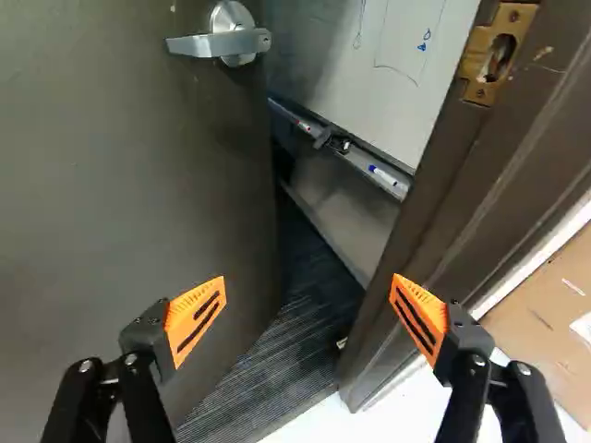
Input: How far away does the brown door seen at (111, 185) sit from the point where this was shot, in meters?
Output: 0.304 m
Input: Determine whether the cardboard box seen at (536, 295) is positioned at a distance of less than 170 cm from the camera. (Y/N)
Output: Y
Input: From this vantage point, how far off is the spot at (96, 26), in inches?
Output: 8.9 in
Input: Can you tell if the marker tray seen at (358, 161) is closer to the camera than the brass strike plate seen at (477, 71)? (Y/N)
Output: N
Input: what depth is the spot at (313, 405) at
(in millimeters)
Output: 789 mm
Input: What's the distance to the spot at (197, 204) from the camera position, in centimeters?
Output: 42.6 cm
